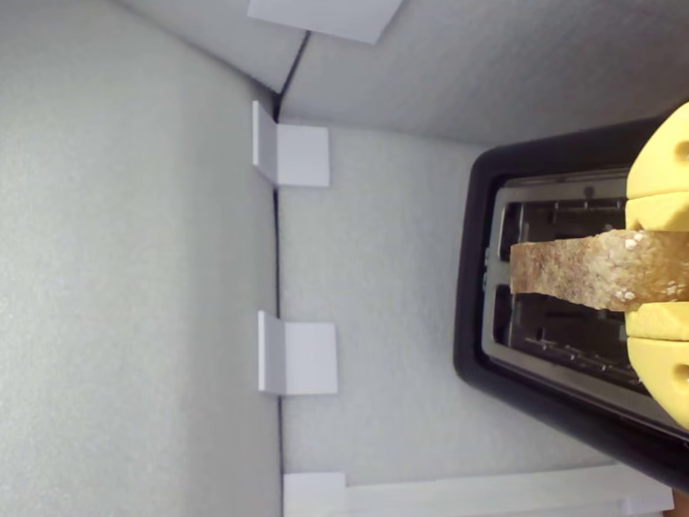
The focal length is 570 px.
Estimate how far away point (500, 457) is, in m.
0.595
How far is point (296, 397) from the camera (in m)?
0.543
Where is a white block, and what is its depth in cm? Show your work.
Pixel: (340, 10)
Endpoints: (248, 14), (394, 14)
Size in the image = 394 - 248 = 146 px
Actual size ~ 12.0 cm
Distance from the camera = focal length * actual size / size in the image = 570 * 12.0 / 146 = 46.8 cm
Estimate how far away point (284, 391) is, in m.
0.532
